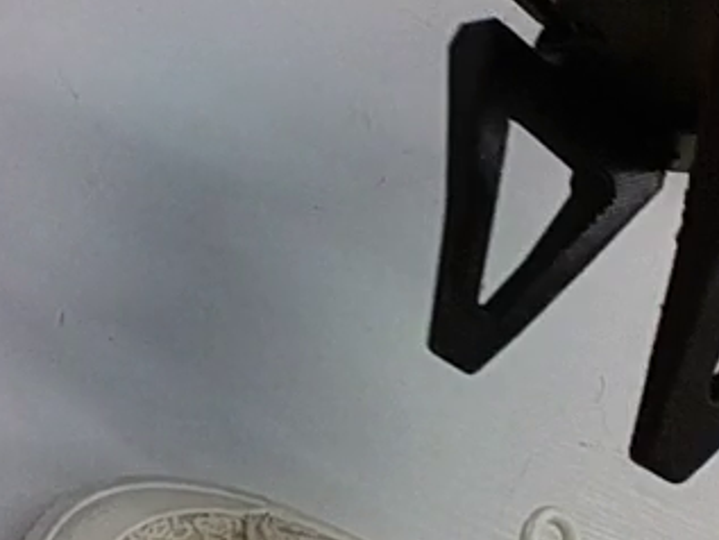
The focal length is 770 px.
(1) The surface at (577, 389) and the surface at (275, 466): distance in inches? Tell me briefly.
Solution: About 6 inches, straight-line.
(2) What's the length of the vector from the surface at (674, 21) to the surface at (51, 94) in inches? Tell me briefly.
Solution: roughly 14 inches
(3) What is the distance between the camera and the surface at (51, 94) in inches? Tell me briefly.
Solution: 16 inches.
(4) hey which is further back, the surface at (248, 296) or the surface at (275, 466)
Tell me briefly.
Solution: The surface at (248, 296).
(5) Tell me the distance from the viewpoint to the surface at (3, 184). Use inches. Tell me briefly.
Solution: Somewhere near 14 inches.
